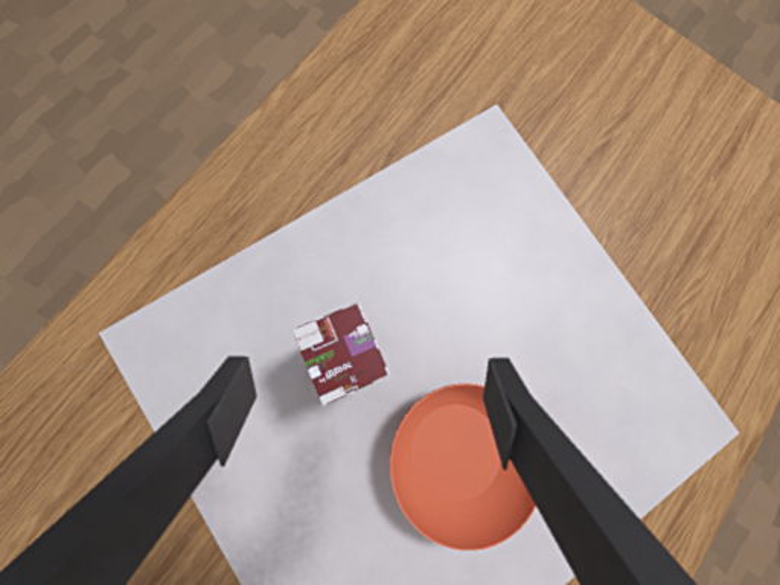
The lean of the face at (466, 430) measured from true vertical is 90 deg.
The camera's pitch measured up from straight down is 11 deg.
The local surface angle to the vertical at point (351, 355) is 90 deg.
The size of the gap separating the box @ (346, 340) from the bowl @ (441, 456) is 4.1 cm.
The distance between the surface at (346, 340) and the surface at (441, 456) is 18.5 cm.
